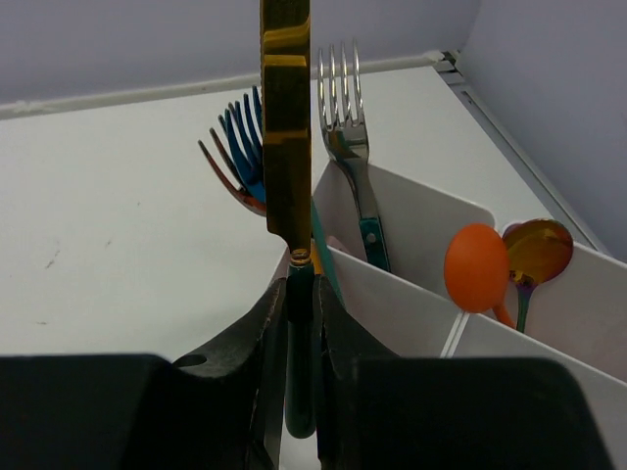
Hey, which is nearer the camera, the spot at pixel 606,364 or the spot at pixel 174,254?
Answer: the spot at pixel 606,364
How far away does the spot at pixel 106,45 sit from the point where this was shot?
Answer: 40.5 cm
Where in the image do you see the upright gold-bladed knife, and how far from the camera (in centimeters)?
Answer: 286,117, 11.5 cm
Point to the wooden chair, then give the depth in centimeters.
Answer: The camera can't see the wooden chair from here.
